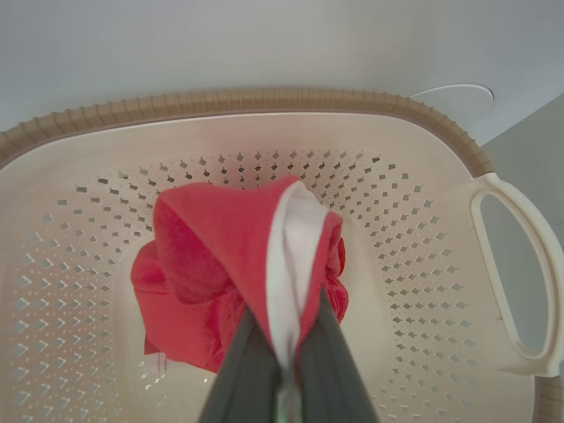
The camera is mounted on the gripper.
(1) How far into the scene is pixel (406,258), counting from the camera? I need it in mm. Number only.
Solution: 188
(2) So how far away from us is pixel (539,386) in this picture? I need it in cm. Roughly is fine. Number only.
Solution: 12
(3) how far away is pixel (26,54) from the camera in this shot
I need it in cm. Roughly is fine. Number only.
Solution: 11
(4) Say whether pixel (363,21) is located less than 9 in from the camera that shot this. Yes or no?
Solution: yes
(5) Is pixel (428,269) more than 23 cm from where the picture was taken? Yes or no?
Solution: no
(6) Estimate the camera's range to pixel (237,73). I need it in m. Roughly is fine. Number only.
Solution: 0.14
